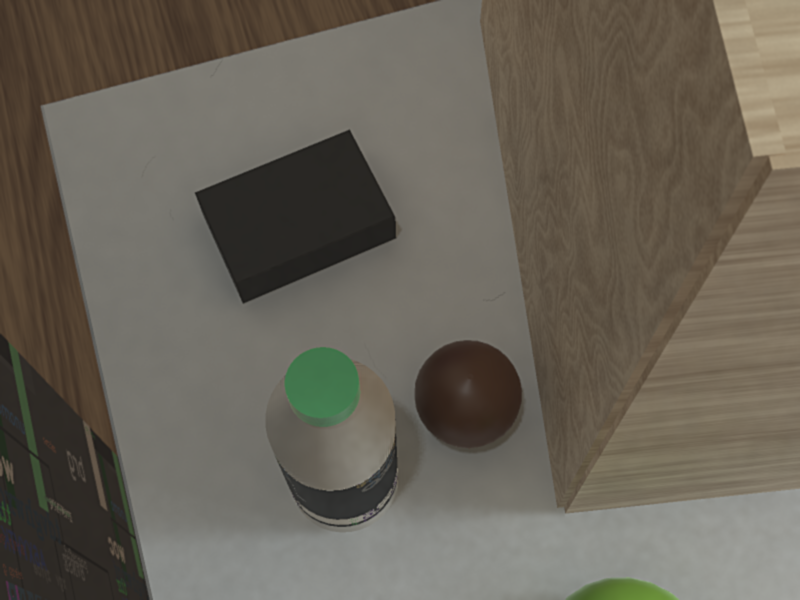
how far away is the box at pixel (297, 215) from the camera in this shot
A) 29.8 cm B) 63.4 cm
Answer: B
how far away is the ball at pixel (468, 394) from the camera in this shot
A) 29.9 cm B) 56.5 cm
Answer: B
how far away is point (202, 201) from the camera in this shot
A) 133.8 cm B) 63.8 cm C) 30.4 cm D) 280.7 cm
Answer: B
how far away is point (628, 493) from the camera in this shot
A) 79.2 cm B) 155.4 cm C) 111.0 cm D) 56.6 cm
Answer: D
how far away is the bottle at pixel (335, 439) from the camera in this shot
A) 30.5 cm B) 19.8 cm C) 12.8 cm D) 47.1 cm
Answer: D
